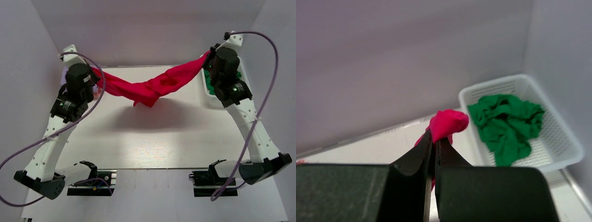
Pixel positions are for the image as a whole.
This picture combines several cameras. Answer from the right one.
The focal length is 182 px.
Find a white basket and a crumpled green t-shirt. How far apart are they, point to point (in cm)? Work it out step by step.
White basket: pixel (559, 148), depth ≈ 52.1 cm
Crumpled green t-shirt: pixel (506, 122), depth ≈ 59.8 cm
Gap across the image ≈ 14.8 cm
Depth gap = 59.8 − 52.1 = 7.7 cm
Distance = √(gap across the image² + depth gap²) = √(14.8² + 7.7²) = 16.7 cm
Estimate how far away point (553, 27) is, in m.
0.46
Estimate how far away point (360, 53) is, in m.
0.51
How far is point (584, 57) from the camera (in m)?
0.39
